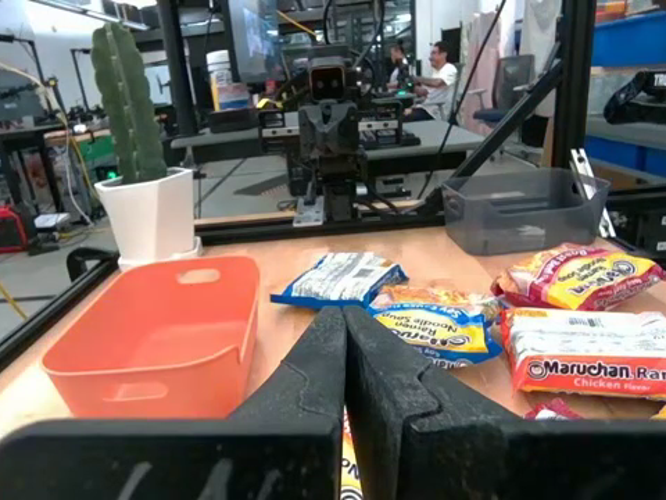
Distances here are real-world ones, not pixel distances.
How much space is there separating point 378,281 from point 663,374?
25.7 centimetres

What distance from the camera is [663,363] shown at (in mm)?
312

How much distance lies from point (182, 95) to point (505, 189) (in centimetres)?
81.9

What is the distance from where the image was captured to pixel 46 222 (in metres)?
3.82

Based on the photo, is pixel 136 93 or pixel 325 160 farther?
pixel 325 160

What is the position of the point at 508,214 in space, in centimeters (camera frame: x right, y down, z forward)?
(23.1, -4.7, 60.8)

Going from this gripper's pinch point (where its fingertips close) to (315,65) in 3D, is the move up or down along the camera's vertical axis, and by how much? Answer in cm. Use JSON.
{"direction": "up", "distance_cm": 25.0}

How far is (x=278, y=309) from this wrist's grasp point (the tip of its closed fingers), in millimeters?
420

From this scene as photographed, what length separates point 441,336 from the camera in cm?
38.1

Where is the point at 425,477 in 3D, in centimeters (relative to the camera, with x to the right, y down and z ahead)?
(1.1, 2.8, 5.6)

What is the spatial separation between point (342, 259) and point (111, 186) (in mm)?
368

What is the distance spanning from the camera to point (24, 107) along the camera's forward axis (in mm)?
4115

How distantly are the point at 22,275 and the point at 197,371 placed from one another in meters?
3.62

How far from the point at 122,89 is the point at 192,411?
1.570 feet

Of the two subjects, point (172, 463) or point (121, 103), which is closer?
point (172, 463)

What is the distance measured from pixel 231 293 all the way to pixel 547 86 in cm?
55.8

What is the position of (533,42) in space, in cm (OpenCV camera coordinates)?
(221.6, -230.2, 511.3)

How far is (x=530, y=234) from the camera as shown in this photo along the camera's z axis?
2.022 feet

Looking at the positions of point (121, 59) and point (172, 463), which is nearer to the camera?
point (172, 463)

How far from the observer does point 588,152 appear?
294.4 cm

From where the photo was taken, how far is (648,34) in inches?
84.09

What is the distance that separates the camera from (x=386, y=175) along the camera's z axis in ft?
3.75

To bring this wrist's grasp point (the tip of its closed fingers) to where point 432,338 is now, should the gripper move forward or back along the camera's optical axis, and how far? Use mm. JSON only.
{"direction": "forward", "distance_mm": 273}

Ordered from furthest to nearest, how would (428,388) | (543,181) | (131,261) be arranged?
(543,181) → (131,261) → (428,388)

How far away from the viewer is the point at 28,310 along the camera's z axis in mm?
2612

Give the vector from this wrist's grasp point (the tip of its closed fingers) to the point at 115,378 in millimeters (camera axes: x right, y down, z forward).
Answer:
(-147, 64, 176)

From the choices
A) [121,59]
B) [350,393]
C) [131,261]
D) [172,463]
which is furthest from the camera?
[131,261]
